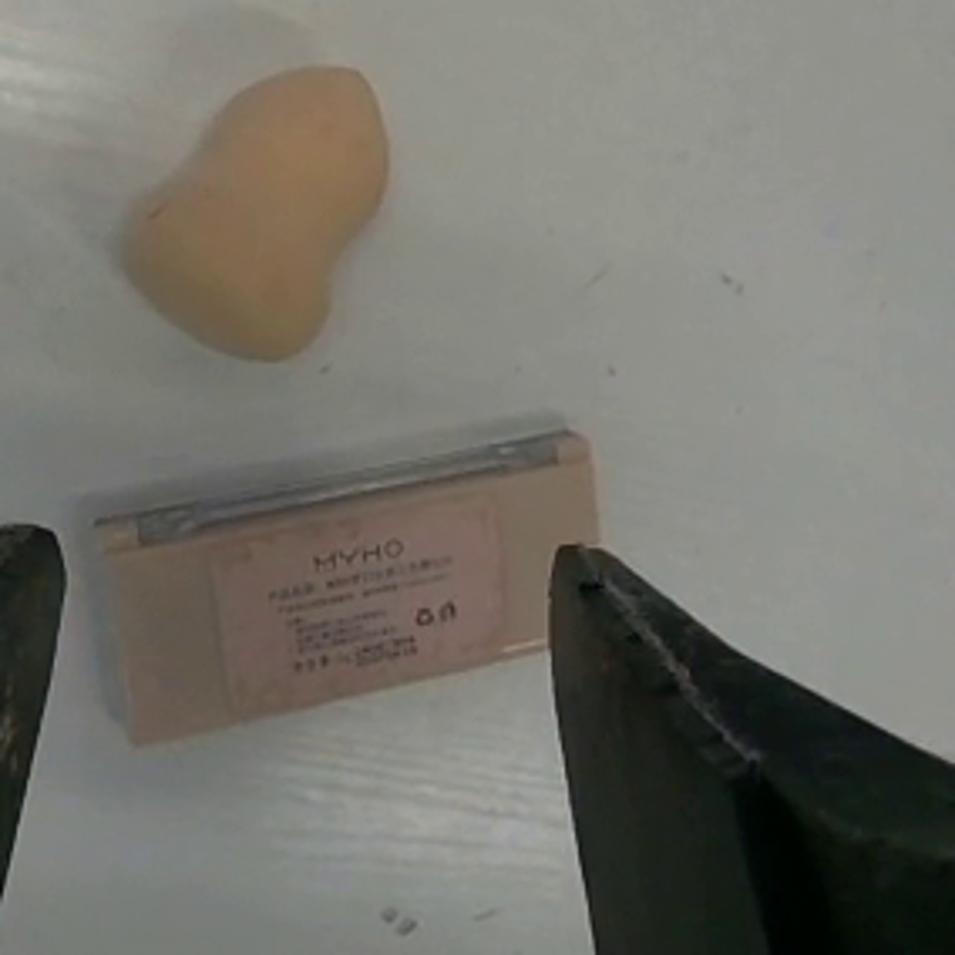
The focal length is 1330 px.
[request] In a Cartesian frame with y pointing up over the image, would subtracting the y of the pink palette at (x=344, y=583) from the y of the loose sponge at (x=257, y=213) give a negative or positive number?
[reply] Positive
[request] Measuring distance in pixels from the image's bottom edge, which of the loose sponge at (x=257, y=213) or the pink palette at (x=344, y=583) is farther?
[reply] The loose sponge
